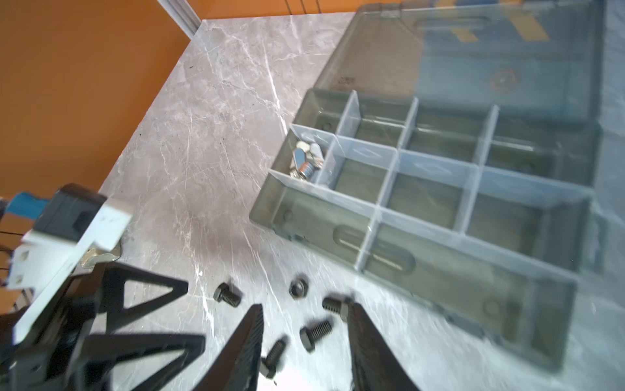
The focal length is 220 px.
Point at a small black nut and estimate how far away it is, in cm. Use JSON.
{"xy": [298, 288], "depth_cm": 27.6}
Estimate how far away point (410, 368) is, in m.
0.215
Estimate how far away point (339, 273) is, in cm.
26.7
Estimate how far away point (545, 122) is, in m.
0.205
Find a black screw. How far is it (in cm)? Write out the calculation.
Location: (222, 294)
Opposite edges: (217, 288), (235, 307)
Span in the image = √((235 - 217)² + (307 - 288)²) = 26 px
Physical span ≈ 3.4 cm
Depth = focal length · physical span / span in the image = 220 · 3.4 / 26 = 28.8 cm
